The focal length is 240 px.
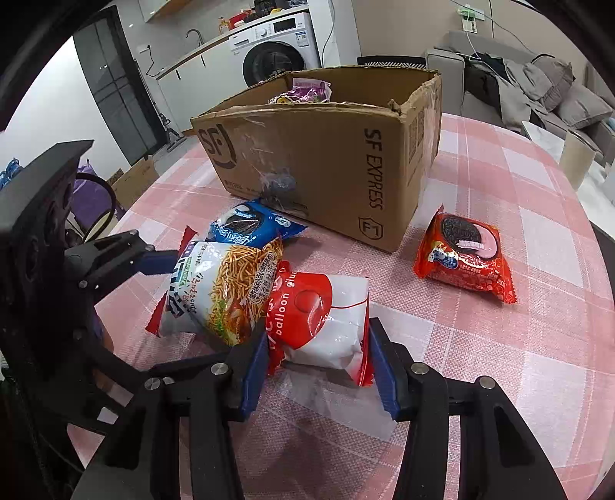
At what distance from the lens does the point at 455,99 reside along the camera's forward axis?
0.792 m

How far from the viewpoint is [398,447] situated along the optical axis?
0.093 metres

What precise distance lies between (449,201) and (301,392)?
0.640 feet

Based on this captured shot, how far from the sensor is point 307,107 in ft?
0.340

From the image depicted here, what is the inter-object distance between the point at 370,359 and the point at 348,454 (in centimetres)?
5.8

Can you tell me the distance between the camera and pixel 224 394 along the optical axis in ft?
0.220

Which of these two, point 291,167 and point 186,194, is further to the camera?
point 186,194

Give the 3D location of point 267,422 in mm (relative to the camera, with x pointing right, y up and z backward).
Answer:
(-30, -91, -113)

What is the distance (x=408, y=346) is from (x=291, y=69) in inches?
68.77

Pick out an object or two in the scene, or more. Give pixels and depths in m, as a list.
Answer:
- cardboard box (315, 169): 0.139 m
- table (500, 365): 0.103 m

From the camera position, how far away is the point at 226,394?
6.7cm

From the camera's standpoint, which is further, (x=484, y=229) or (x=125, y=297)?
(x=125, y=297)

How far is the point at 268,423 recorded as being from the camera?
113mm

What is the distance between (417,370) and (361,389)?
5.4 cm

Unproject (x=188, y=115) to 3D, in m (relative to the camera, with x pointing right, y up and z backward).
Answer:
(-1.408, 1.629, -1.872)

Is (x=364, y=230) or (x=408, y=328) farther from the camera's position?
(x=364, y=230)

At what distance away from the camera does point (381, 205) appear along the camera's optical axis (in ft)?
0.431

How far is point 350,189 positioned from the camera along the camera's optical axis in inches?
5.33
